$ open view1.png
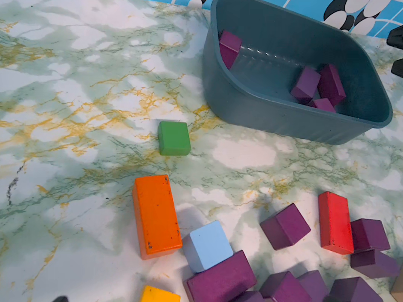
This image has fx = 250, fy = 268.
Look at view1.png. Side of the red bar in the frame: right.
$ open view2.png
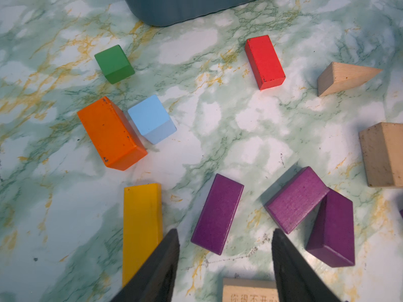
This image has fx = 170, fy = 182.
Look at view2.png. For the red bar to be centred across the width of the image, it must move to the left.
